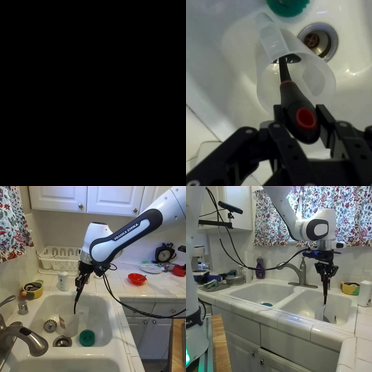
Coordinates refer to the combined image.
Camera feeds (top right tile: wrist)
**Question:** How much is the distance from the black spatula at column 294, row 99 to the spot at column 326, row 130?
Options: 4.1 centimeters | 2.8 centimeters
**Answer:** 4.1 centimeters

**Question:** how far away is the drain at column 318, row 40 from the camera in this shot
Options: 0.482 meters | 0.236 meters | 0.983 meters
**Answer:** 0.482 meters

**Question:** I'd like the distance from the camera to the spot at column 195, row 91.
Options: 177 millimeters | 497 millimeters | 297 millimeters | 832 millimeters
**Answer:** 297 millimeters

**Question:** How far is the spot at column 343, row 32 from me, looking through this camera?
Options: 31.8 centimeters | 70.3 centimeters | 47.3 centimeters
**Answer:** 47.3 centimeters

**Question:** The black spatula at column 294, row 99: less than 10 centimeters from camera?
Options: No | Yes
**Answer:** No

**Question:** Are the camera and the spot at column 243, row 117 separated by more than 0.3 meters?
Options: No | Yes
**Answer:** Yes

